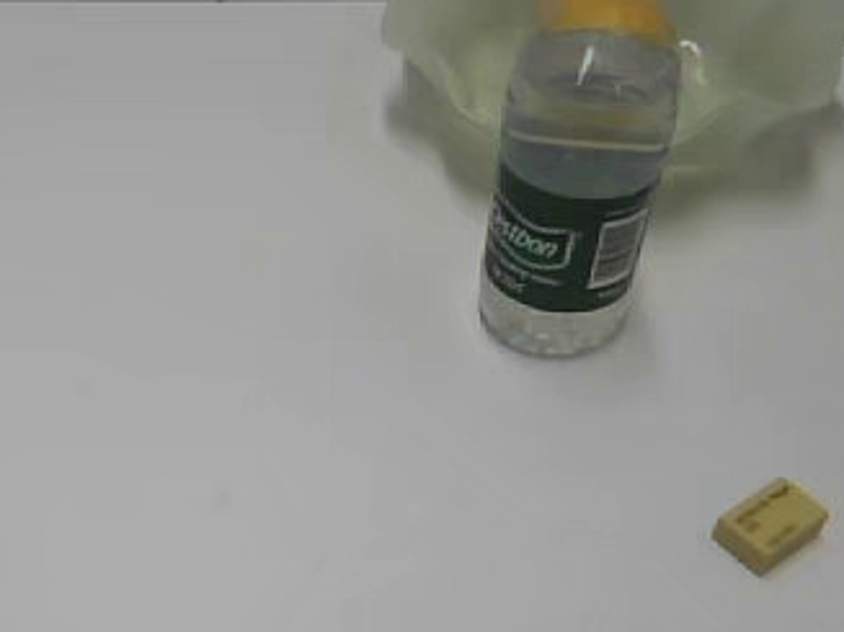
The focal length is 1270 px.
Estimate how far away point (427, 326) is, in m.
0.514
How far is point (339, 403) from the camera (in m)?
0.486
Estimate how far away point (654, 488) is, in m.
0.455
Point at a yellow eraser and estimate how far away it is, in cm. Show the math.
Pixel: (778, 519)
Edge pixels: (732, 553), (809, 497)
Size in pixels = √((809 − 732)² + (553 − 497)²) = 95 px
Physical size ≈ 3.4 cm
Distance from the camera = focal length × physical size / size in pixels = 1270 × 3.4 / 95 = 45.5 cm
